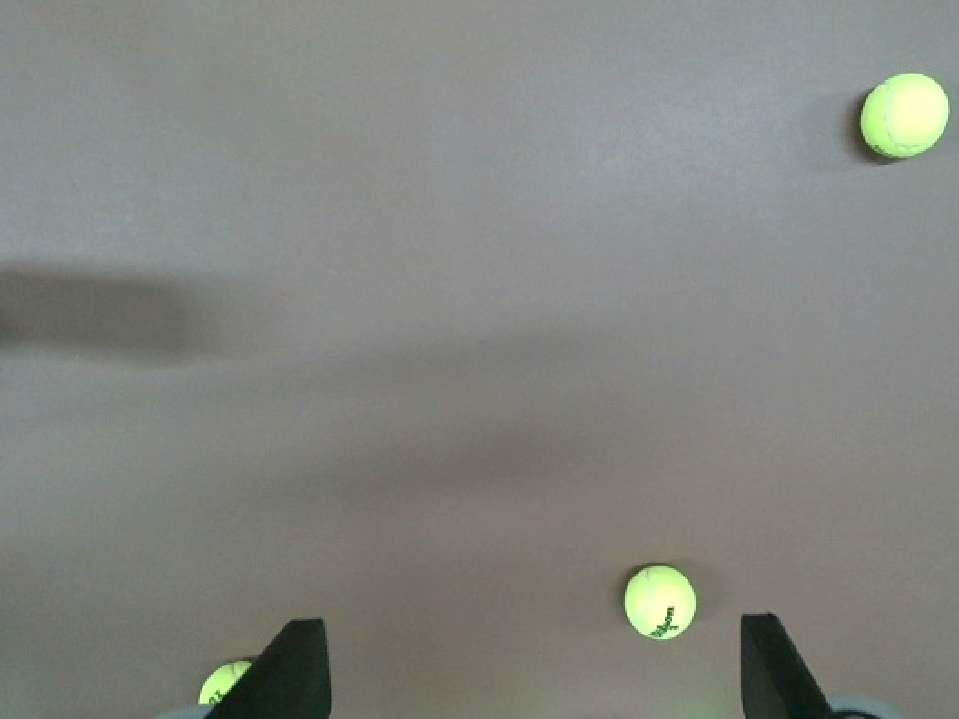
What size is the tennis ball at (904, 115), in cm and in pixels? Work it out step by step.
True size ≈ 6.5 cm
Edge pixels: (876, 87), (933, 144)
Size in pixels = √((933 − 876)² + (144 − 87)²) = 81 px
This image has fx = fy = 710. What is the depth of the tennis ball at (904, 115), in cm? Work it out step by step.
Depth = focal length × true size ÷ size in pixels = 710 × 6.5 ÷ 81 = 57.0 cm
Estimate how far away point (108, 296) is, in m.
0.663
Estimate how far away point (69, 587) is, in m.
0.731
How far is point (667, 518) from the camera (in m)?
0.695
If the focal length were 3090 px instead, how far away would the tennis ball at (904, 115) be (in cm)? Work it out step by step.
Depth = focal length × true size ÷ size in pixels = 3090 × 6.5 ÷ 81 = 248.0 cm
